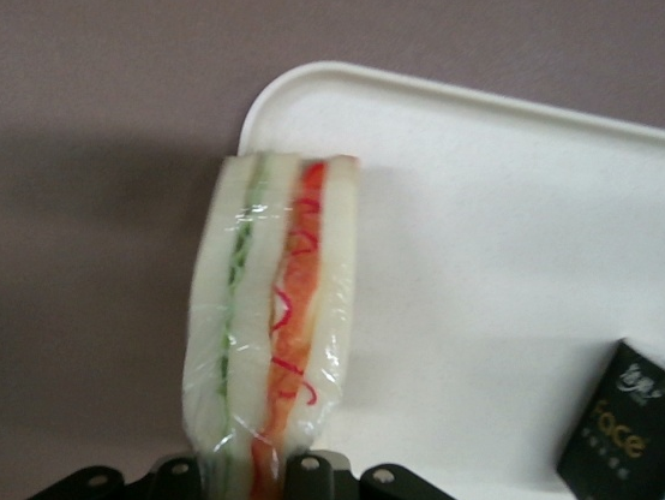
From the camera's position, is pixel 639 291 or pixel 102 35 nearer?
pixel 102 35

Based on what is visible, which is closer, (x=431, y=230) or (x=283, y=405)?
(x=283, y=405)

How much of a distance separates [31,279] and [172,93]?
0.102m

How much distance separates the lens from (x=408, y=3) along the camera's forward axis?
0.182m

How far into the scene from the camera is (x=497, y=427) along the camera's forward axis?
22.2 centimetres

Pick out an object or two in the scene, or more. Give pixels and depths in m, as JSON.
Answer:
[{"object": "tray", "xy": [502, 267], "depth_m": 0.204}, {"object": "small black box", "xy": [634, 435], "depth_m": 0.188}, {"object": "sandwich", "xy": [271, 315], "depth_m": 0.125}]

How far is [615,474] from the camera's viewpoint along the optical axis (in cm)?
19.1

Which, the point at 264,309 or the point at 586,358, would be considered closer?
the point at 264,309

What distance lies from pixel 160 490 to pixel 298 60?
6.13 inches

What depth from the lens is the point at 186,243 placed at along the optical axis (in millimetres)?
199

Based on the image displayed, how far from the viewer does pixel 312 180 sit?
0.474ft

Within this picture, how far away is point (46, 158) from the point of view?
0.622ft

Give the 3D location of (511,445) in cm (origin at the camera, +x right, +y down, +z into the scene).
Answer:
(8.6, 9.4, 22.4)

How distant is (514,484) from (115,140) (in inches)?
9.58

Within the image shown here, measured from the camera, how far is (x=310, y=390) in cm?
12.1

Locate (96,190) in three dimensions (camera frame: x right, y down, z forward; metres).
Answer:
(-0.099, -0.025, 0.193)

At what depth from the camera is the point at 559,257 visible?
204 millimetres

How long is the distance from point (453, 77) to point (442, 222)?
5.9 cm
